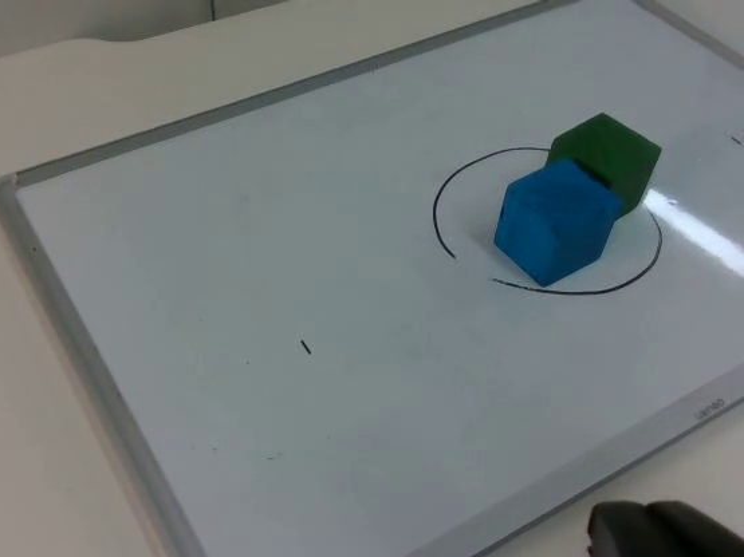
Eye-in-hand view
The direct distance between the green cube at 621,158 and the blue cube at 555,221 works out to 7.4 cm.
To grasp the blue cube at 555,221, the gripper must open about 7.2 cm.
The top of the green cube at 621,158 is 5.8 cm above the tabletop.
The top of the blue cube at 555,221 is 5.7 cm above the tabletop.
